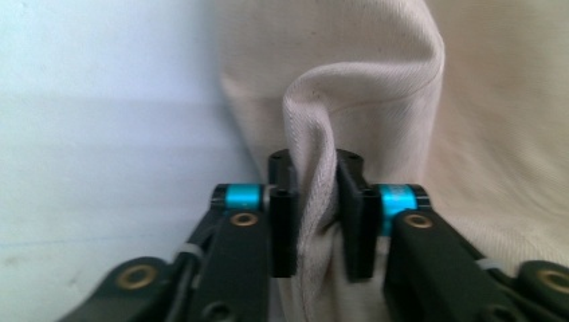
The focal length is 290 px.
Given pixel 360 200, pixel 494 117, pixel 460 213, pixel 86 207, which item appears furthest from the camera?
pixel 494 117

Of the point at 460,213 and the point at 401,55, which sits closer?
the point at 401,55

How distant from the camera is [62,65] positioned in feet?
0.386

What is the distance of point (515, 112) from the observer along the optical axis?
0.177 metres

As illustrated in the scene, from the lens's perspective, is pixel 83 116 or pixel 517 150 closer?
pixel 83 116

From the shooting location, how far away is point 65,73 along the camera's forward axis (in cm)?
11.7

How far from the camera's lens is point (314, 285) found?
0.291 ft

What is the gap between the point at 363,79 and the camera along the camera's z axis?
0.357ft

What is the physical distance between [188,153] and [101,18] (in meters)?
0.076

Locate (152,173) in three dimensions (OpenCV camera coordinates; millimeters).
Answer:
(-51, 5, 111)

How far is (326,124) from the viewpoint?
101 mm

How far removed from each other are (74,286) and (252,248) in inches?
2.86

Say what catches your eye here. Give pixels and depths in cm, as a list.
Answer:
- cream woven-cloth hat [376,101]: 11.4 cm

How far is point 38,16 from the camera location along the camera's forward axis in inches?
4.83

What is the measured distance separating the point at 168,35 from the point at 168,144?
2.16 inches

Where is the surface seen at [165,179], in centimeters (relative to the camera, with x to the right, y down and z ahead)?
(-4.6, 0.7, 11.2)

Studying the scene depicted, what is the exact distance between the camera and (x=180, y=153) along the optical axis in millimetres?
117

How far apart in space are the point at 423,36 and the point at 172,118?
104 millimetres
